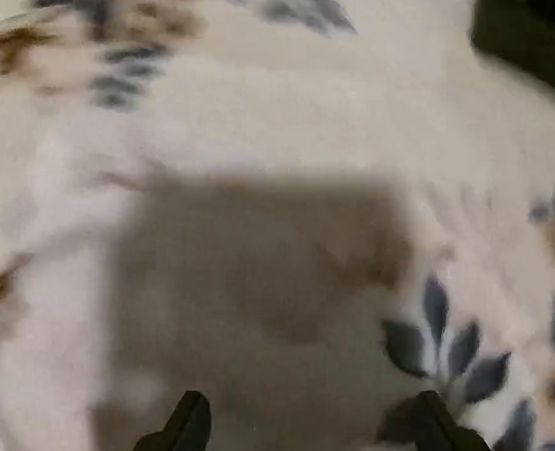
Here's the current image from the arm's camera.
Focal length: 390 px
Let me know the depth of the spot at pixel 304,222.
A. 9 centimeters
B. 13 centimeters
B
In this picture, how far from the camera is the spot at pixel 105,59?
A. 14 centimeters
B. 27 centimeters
A
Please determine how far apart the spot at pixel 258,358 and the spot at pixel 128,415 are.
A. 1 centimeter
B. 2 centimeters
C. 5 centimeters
C
